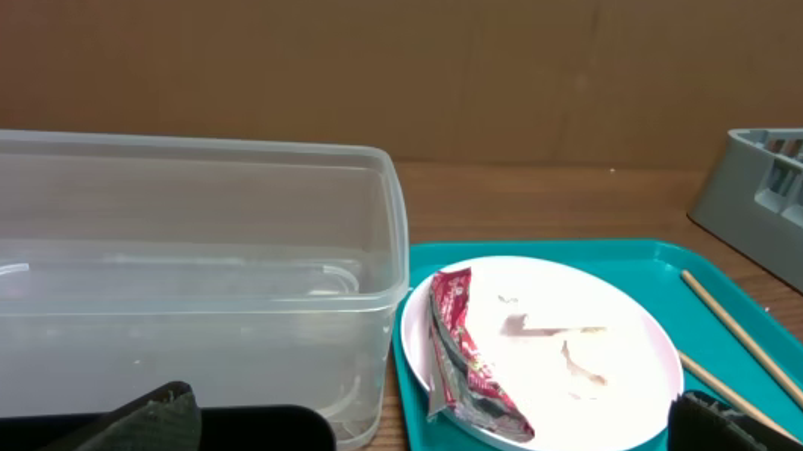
need to line the fingers up with the large white plate at (x=594, y=430), which way, left or right?
Right, no doubt.
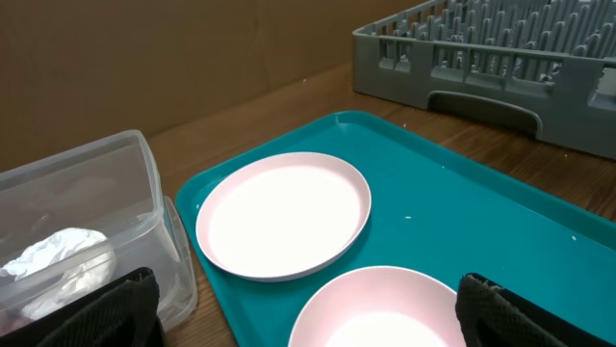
need to line the fingers up with the large white plate at (x=285, y=211), which way, left or right?
Left, no doubt.
